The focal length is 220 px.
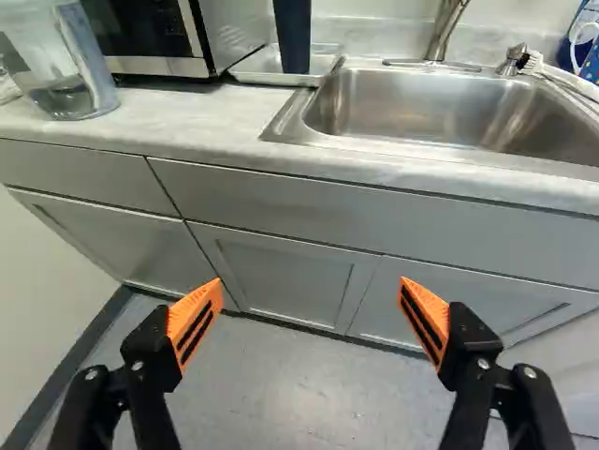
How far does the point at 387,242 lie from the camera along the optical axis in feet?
1.365

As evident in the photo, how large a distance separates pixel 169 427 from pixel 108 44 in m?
0.702

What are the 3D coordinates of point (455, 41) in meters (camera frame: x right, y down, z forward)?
(0.421, -0.544, 0.620)

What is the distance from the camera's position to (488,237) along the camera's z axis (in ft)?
1.162

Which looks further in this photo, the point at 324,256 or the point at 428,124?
the point at 428,124

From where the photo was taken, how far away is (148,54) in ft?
1.476

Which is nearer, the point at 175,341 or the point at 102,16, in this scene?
the point at 175,341

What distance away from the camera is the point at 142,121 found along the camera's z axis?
1.332ft

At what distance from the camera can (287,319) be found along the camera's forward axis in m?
0.898

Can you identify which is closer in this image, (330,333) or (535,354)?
(535,354)

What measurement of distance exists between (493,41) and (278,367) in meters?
1.294

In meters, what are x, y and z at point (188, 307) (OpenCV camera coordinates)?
(-0.075, 0.046, 0.140)

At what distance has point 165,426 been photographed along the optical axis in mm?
82

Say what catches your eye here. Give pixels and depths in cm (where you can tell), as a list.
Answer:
- steel sink (402, 107): 65.4 cm
- pale countertop (188, 112): 42.4 cm
- dark blue cup (292, 38): 50.9 cm
- whitish tray (255, 70)

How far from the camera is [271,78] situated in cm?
49.7

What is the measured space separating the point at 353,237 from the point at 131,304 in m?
1.188

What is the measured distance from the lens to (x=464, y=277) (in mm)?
447

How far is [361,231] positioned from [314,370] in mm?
753
